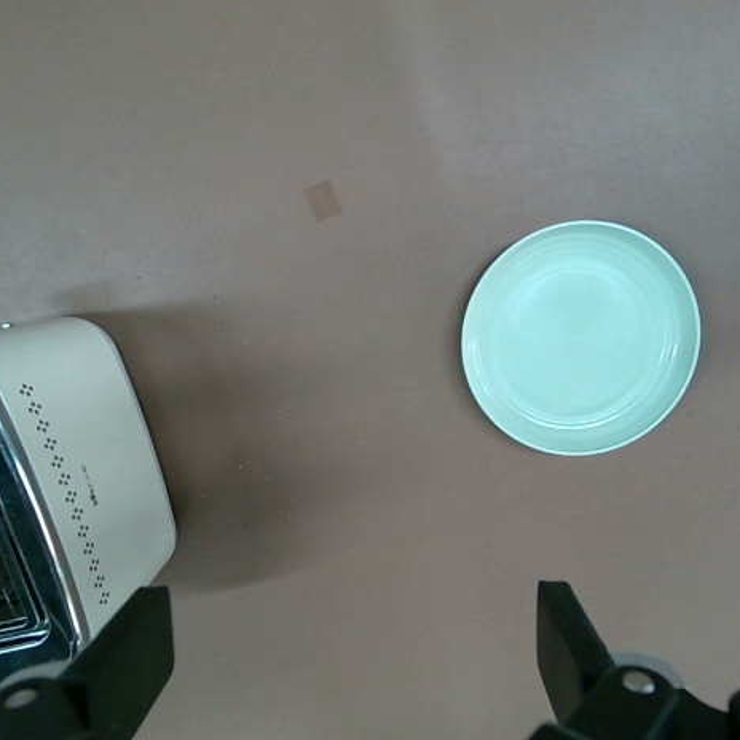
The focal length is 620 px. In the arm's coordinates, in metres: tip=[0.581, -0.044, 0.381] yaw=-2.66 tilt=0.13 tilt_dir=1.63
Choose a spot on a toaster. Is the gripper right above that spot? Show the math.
Toaster: at (58, 455)
Where the gripper would land: (408, 345)
Error right in the picture ≈ -0.237 m
Error up in the picture ≈ -0.047 m
Picture right, in the arm's axes = (cos(yaw), sin(yaw)) = (cos(-2.66), sin(-2.66)) = (-0.886, -0.463)
Picture up, in the arm's axes = (-sin(yaw), cos(yaw)) = (0.463, -0.886)
Move = error right × picture right + error up × picture up = -0.237 × (-0.886, -0.463) + (-0.047) × (0.463, -0.886) = (0.188, 0.151) m
New position = tip + move = (0.581, -0.044) + (0.188, 0.151) = (0.769, 0.107) m
Length of the move = √(0.188² + 0.151²) = 0.241 m
Lined up (within 0.02 m)? 0.241 ≥ 0.02, so no
